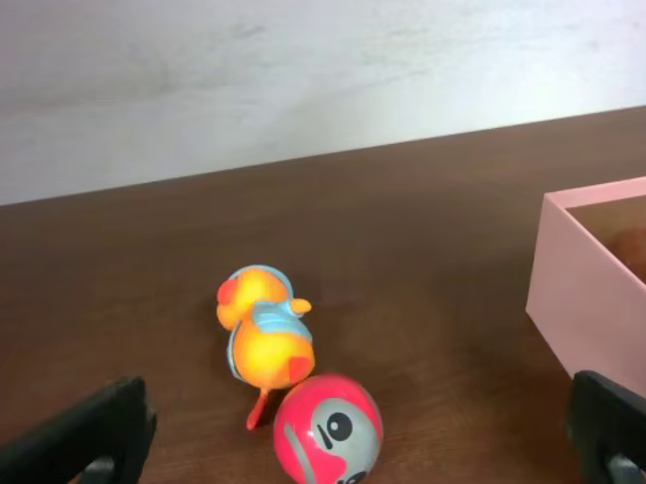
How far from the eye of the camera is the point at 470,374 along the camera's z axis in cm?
28.0

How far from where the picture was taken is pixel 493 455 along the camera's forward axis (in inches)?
9.21

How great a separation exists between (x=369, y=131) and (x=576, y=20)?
0.30 meters

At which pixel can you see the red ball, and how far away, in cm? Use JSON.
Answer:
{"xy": [329, 429], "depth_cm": 20.9}

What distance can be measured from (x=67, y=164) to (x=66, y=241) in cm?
14.2

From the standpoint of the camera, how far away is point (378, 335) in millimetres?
322

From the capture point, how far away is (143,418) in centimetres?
9.7

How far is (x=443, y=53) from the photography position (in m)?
0.54

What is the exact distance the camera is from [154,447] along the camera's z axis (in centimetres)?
27.9

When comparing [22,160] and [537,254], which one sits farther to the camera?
[22,160]

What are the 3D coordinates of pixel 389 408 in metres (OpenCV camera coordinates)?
(0.042, 0.104, 0.271)

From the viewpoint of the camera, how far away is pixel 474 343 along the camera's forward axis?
0.30 meters

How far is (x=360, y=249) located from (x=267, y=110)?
26.3cm

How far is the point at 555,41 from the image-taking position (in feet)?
1.77

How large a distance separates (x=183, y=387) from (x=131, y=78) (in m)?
0.40

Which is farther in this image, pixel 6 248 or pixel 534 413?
pixel 6 248

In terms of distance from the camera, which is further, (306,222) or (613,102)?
(613,102)

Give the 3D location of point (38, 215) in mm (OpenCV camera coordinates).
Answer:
(-358, -33, 585)
